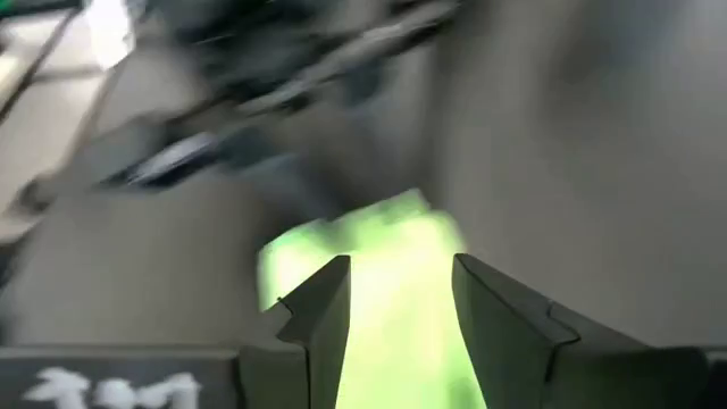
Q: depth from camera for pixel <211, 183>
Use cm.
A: roughly 26.2 cm
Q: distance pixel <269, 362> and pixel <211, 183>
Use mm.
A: roughly 243 mm
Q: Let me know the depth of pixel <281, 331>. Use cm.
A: roughly 6.2 cm
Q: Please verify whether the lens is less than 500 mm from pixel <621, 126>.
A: yep
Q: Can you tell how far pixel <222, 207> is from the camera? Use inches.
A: roughly 9.9 in
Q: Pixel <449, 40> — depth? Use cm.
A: roughly 29.7 cm
